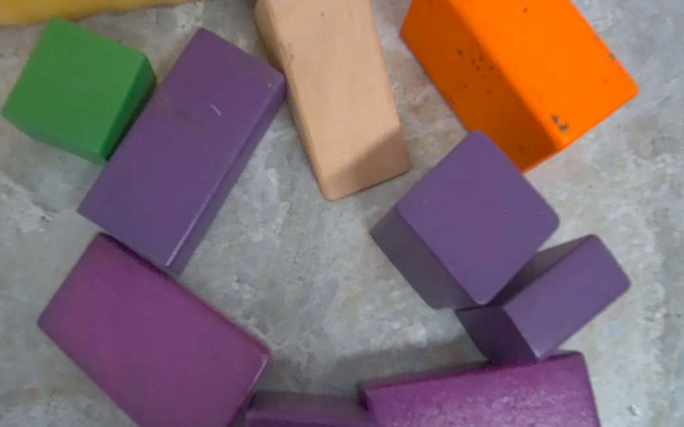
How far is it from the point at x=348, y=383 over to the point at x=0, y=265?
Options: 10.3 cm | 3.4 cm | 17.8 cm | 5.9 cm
10.3 cm
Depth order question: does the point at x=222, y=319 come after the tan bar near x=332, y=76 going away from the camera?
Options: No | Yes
No
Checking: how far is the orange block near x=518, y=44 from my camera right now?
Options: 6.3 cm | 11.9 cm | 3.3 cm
11.9 cm
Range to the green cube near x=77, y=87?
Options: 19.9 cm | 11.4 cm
11.4 cm
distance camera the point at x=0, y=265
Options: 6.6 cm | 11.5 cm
11.5 cm
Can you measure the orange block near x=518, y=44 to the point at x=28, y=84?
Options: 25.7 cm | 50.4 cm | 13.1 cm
13.1 cm
